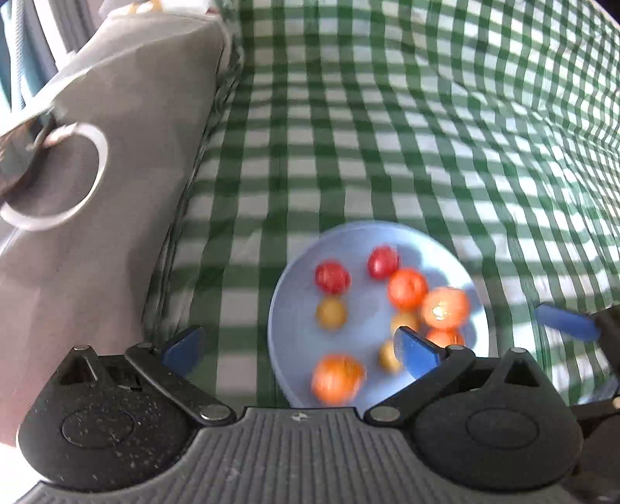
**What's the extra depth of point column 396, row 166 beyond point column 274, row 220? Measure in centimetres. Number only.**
5.8

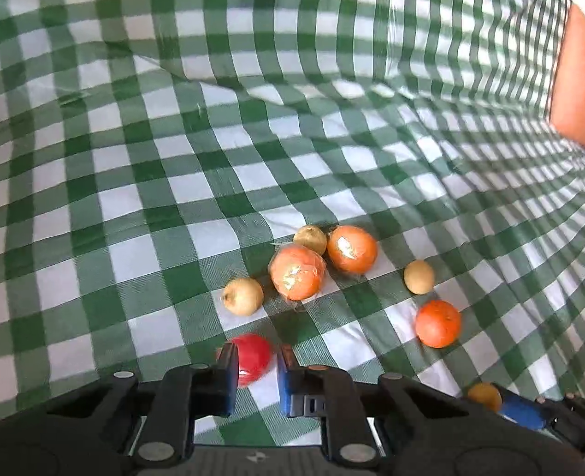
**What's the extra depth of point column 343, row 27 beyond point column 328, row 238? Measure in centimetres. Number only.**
14.2

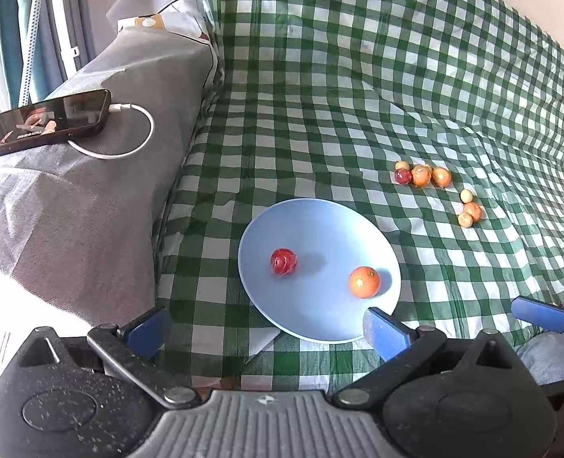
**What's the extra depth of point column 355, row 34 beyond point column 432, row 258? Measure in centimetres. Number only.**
16.9

